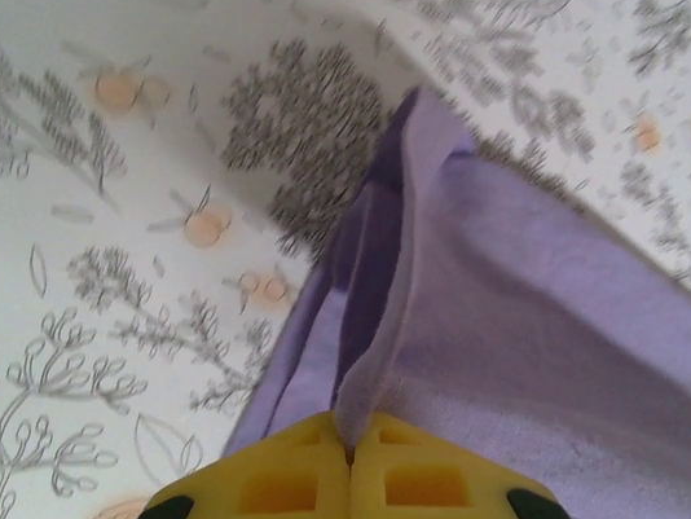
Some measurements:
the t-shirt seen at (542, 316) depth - 20.5 centimeters.
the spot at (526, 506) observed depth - 6.1 centimeters.
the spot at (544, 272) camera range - 20.4 centimeters.
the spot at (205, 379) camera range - 15.9 centimeters.
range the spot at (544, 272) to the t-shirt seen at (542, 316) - 1.8 centimeters.
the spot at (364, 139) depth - 17.7 centimeters.
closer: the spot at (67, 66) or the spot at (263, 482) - The spot at (263, 482).
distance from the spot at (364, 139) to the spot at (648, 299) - 14.9 centimeters.
